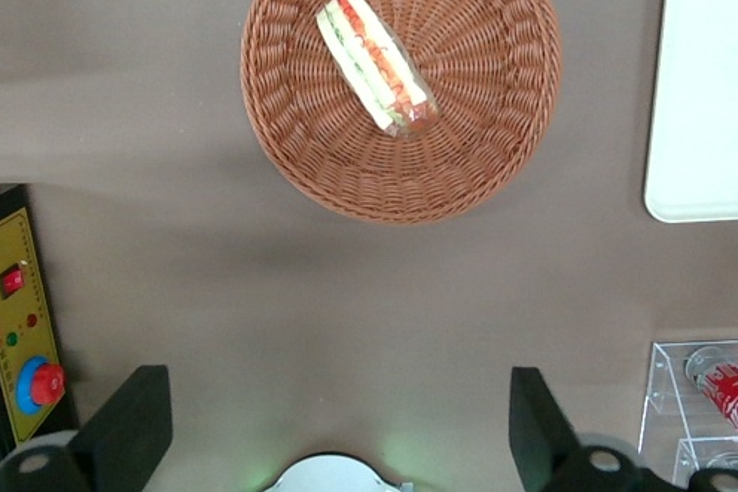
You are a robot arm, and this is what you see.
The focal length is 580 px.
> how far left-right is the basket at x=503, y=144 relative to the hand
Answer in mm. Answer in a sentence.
It comes to 129 millimeters to the right.
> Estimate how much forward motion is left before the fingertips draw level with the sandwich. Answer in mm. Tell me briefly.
The sandwich: 344 millimeters.
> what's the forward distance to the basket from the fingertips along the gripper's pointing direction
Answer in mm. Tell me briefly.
About 420 millimeters, forward only.
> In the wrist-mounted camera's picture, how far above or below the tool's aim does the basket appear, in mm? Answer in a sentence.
The basket is 29 millimeters up.
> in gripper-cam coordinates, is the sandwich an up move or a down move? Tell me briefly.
Up, as the camera sees it.
